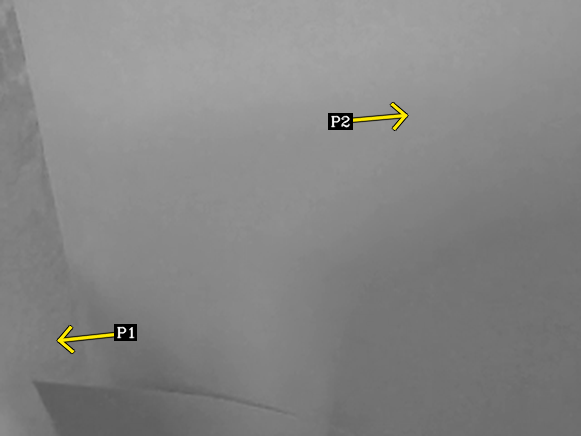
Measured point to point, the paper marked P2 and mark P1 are 9.2 centimeters apart.
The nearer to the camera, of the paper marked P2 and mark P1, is the paper marked P2.
